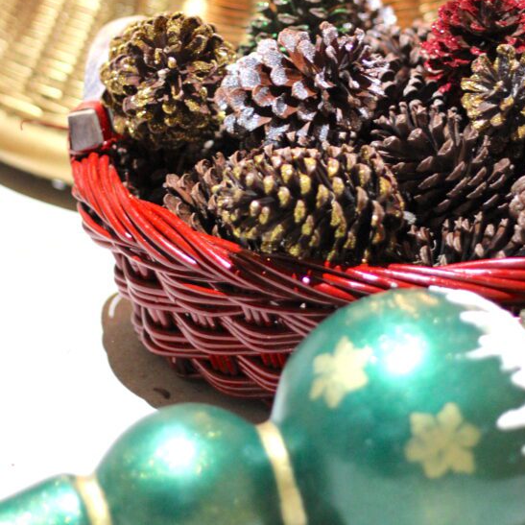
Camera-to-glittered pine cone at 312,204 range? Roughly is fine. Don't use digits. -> Eighty centimetres
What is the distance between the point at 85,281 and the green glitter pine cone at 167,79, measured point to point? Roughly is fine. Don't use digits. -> Twenty-one centimetres
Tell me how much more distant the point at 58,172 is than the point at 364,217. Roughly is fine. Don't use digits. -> Thirty-two centimetres
